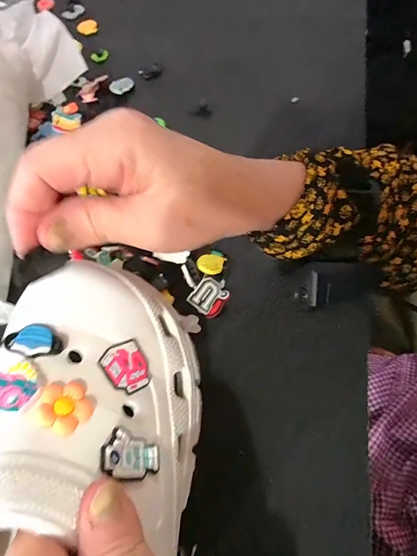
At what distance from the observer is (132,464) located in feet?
0.496

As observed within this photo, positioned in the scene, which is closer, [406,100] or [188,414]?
[188,414]

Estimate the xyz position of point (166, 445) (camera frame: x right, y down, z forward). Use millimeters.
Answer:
(-21, 85, 170)

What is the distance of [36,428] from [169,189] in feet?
0.382

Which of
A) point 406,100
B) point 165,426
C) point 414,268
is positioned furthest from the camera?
point 406,100

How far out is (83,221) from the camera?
0.157 metres

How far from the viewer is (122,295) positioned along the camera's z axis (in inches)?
7.59

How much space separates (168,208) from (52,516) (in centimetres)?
12.8

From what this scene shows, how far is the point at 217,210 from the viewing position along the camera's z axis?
165mm

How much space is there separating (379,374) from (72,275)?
0.442m

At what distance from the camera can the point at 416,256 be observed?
0.253 m

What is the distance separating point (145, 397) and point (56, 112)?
342 mm

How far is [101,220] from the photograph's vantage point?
15.8cm

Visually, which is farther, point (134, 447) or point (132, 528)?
point (134, 447)

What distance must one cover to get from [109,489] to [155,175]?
5.00 inches

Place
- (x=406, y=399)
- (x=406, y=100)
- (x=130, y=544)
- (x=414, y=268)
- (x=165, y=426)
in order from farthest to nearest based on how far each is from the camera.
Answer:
(x=406, y=100)
(x=406, y=399)
(x=414, y=268)
(x=165, y=426)
(x=130, y=544)

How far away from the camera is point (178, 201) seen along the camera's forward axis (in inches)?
6.12

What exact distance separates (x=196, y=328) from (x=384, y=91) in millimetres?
679

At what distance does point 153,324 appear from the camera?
19.6 cm

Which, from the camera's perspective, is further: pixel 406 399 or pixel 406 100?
pixel 406 100

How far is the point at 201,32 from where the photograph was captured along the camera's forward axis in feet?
1.933

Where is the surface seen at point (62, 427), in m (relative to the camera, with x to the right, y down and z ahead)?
(-0.063, 0.065, 0.145)

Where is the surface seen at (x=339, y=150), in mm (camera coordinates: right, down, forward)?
(90, -86, 245)
